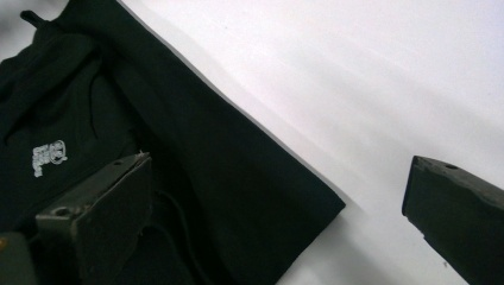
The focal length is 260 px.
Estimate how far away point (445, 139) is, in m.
0.146
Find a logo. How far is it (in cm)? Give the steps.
Location: (49, 156)
Endpoints: (32, 163), (66, 152)
Apparent span = sqrt((66 - 32)**2 + (163 - 152)**2) = 36 px
Actual span ~ 2.9 cm
Distance from the camera = focal length * actual span / apparent span = 260 * 2.9 / 36 = 20.9 cm
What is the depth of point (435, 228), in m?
0.077
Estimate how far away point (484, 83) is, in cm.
15.2
